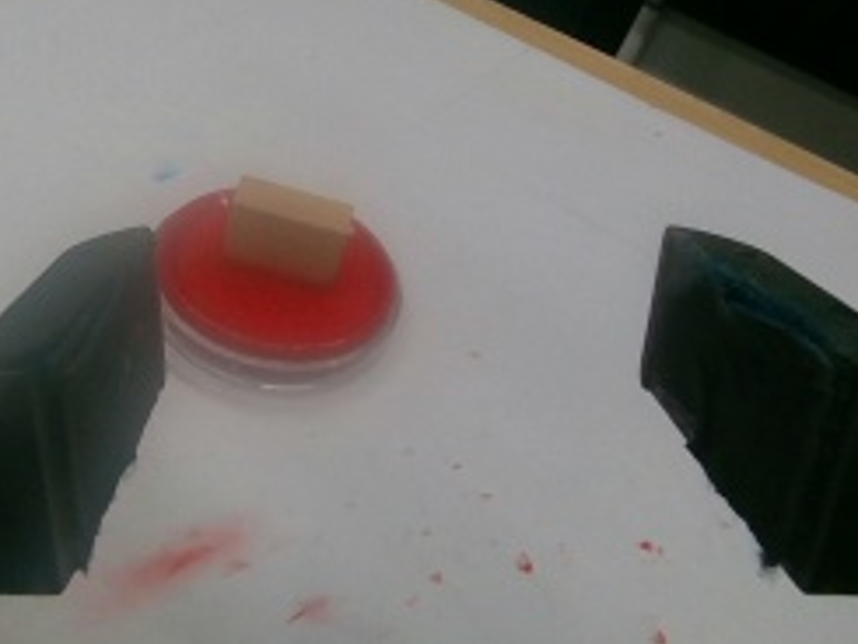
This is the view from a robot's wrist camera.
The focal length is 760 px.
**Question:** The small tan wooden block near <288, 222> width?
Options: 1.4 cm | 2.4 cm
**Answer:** 2.4 cm

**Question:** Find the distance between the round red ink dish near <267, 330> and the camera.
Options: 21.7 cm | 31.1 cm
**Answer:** 21.7 cm

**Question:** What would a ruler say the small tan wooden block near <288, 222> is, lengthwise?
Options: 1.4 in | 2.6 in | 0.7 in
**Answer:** 1.4 in

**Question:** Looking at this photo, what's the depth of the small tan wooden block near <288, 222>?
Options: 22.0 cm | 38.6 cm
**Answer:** 22.0 cm

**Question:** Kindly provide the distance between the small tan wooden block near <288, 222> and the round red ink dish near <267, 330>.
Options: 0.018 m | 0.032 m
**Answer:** 0.032 m

